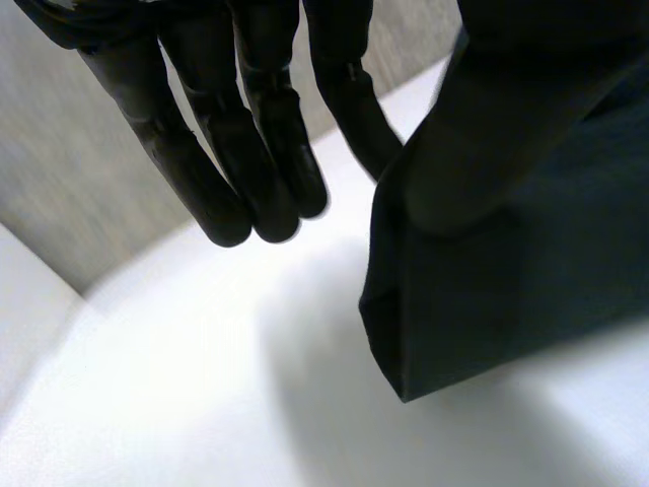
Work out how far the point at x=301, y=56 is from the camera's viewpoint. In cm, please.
56
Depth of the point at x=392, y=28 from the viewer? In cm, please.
58
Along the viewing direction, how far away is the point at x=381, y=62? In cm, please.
59
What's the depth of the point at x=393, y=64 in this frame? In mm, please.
595
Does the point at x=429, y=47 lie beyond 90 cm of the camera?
No.
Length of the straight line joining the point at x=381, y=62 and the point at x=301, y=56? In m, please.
0.12
